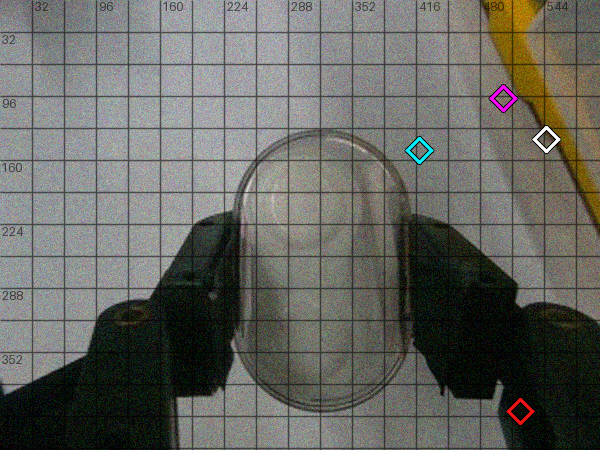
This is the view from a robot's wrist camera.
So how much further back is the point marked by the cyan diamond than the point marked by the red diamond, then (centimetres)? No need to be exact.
19

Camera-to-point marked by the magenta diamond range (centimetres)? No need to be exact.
26

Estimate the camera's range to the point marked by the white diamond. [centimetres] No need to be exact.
25

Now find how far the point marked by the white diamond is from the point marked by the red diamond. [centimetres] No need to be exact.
24

